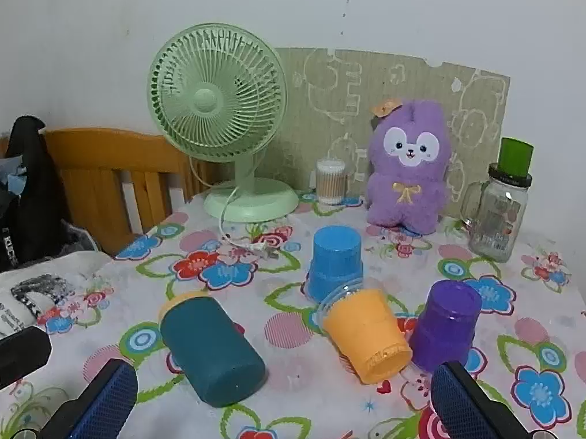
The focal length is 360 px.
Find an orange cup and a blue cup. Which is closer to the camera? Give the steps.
Orange cup: at (358, 321), depth ~ 31.1 cm
Blue cup: at (335, 266), depth ~ 37.6 cm
Depths: 31.1 < 37.6
Answer: orange cup
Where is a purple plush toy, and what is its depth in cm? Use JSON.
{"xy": [409, 147], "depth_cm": 52.0}
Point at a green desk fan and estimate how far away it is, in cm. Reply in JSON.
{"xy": [217, 82], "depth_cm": 43.8}
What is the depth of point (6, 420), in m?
0.250
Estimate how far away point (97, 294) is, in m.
0.427
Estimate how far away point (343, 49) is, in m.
0.541
